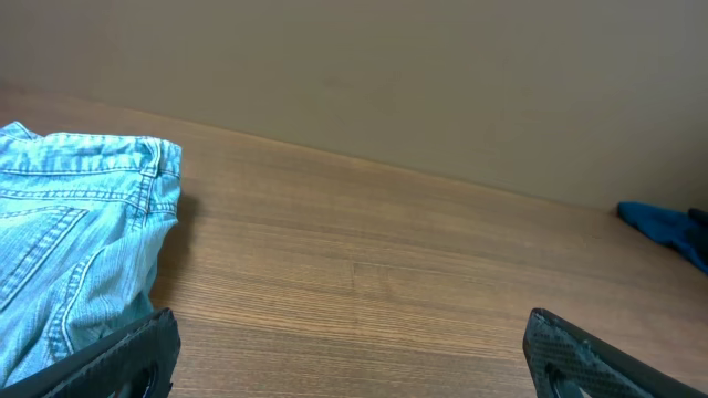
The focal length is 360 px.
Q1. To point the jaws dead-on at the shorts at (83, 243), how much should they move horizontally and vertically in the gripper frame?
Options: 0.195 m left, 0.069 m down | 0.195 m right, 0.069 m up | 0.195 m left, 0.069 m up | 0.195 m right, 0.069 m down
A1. 0.195 m left, 0.069 m down

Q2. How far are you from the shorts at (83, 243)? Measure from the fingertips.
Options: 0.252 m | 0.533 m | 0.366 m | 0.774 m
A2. 0.252 m

